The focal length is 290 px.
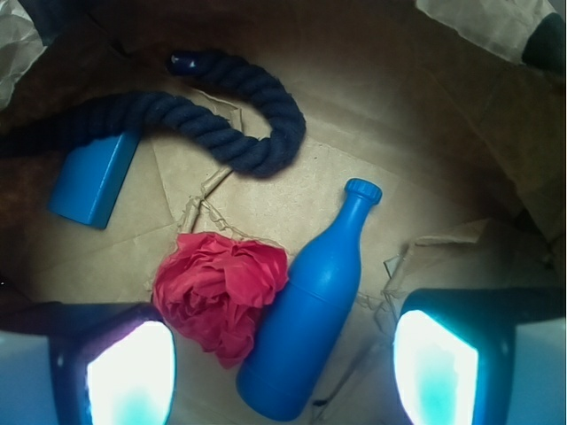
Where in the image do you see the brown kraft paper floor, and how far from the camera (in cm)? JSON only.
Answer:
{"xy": [293, 190], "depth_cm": 15.8}

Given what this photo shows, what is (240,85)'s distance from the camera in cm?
15.5

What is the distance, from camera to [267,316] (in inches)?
4.90

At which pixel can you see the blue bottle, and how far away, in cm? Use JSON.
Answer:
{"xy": [312, 311], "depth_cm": 11.9}

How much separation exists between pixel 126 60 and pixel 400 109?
15.3cm

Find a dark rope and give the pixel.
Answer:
(213, 125)

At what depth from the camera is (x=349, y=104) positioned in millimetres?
156

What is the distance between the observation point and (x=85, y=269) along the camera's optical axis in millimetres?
158

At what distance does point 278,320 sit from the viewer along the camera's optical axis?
121 mm

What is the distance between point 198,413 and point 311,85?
0.182m

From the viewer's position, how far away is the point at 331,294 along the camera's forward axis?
12.1 cm

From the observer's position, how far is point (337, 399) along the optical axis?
139mm

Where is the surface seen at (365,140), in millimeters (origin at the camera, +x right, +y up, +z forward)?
(51, 41, 155)

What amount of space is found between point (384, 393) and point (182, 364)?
0.333 ft

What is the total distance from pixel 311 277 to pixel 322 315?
16 mm

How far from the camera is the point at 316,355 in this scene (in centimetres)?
11.9

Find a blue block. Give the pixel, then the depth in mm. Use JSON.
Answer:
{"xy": [91, 177], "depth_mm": 152}

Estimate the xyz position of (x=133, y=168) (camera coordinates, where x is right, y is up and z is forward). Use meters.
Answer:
(-0.078, 0.028, 0.165)
